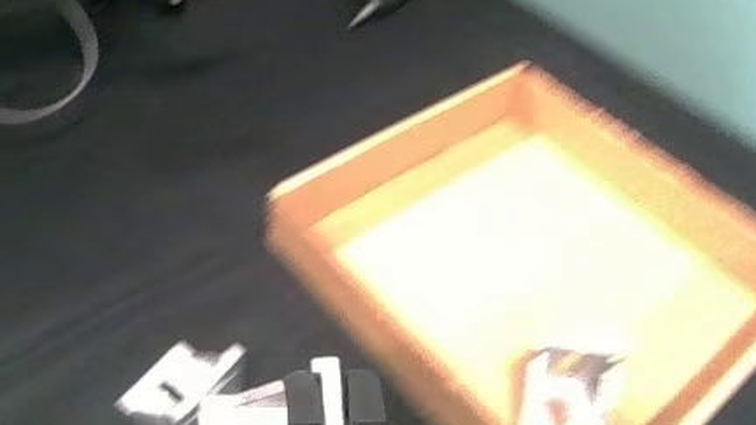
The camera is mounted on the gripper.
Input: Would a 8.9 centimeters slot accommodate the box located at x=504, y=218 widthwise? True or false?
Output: False
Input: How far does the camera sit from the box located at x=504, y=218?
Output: Roughly 401 millimeters
